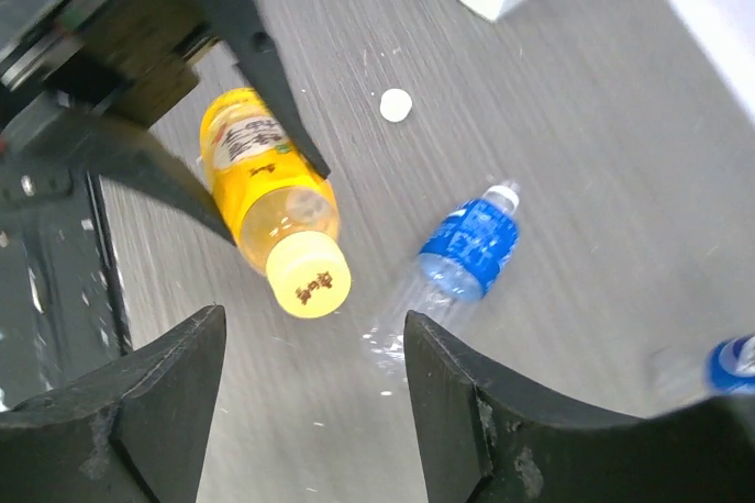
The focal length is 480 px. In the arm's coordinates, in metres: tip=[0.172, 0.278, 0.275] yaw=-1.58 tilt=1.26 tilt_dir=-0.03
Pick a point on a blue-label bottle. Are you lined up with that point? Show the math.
Blue-label bottle: pixel (468, 247)
Going straight down, the gripper lands at: (289, 402)
Error right in the picture ≈ 0.140 m
Error up in the picture ≈ 0.117 m
Picture right, in the arm's axes = (cos(yaw), sin(yaw)) = (cos(-1.58), sin(-1.58)) = (-0.009, -1.000)
Picture up, in the arm's axes = (-sin(yaw), cos(yaw)) = (1.000, -0.009)
Move = error right × picture right + error up × picture up = 0.140 × (-0.009, -1.000) + 0.117 × (1.000, -0.009) = (0.116, -0.141) m
Goal = tip + move = (0.172, 0.278) + (0.116, -0.141) = (0.288, 0.137) m
Length of the move = √(0.116² + (-0.141)²) = 0.183 m
Lined up (within 0.02 m)? 0.183 ≥ 0.02, so no
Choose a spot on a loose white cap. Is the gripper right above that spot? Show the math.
Loose white cap: pixel (393, 104)
Going straight down, the gripper lands at: (289, 402)
Error right in the picture ≈ 0.097 m
Error up in the picture ≈ 0.295 m
Picture right, in the arm's axes = (cos(yaw), sin(yaw)) = (cos(-1.58), sin(-1.58)) = (-0.009, -1.000)
Picture up, in the arm's axes = (-sin(yaw), cos(yaw)) = (1.000, -0.009)
Move = error right × picture right + error up × picture up = 0.097 × (-0.009, -1.000) + 0.295 × (1.000, -0.009) = (0.294, -0.100) m
Goal = tip + move = (0.172, 0.278) + (0.294, -0.100) = (0.466, 0.178) m
Length of the move = √(0.294² + (-0.100)²) = 0.311 m
Lined up (within 0.02 m)? 0.311 ≥ 0.02, so no
